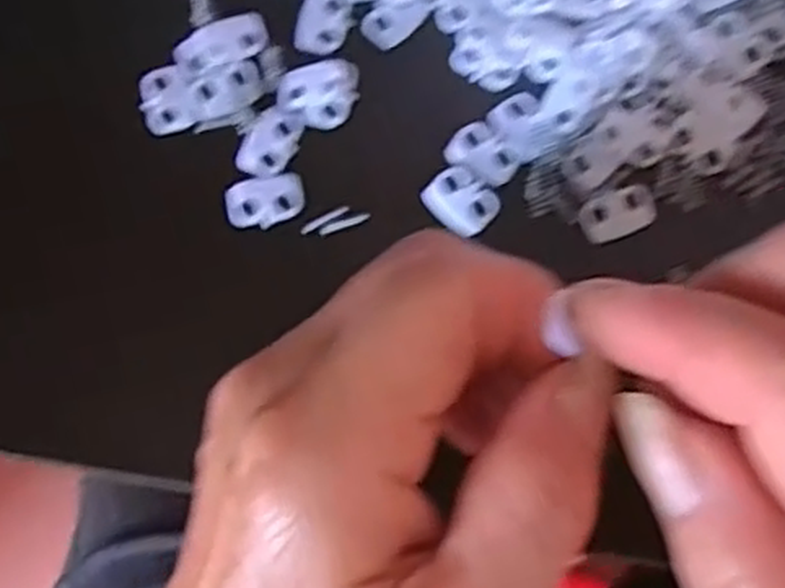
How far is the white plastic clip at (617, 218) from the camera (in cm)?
25.2
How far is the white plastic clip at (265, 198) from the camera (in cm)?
25.3
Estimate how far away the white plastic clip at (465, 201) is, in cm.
25.3
